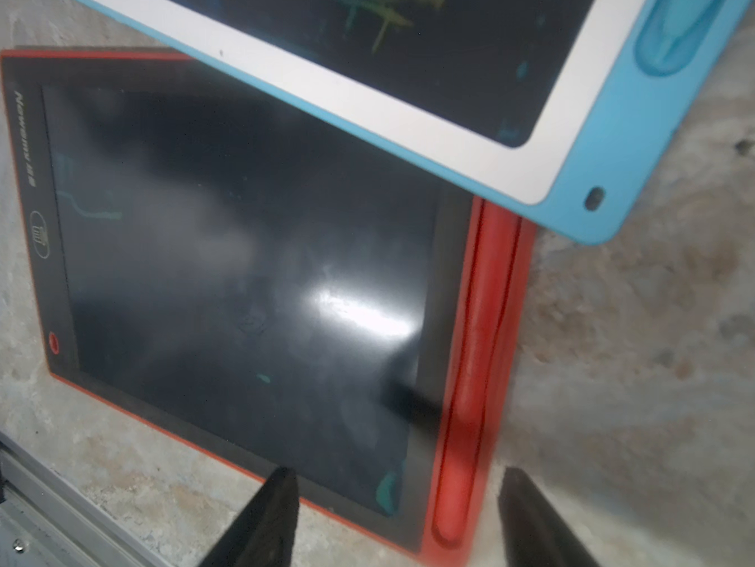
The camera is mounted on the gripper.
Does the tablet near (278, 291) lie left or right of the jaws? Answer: Left.
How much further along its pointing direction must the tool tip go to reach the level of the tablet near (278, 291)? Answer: Roughly 4.4 centimeters.
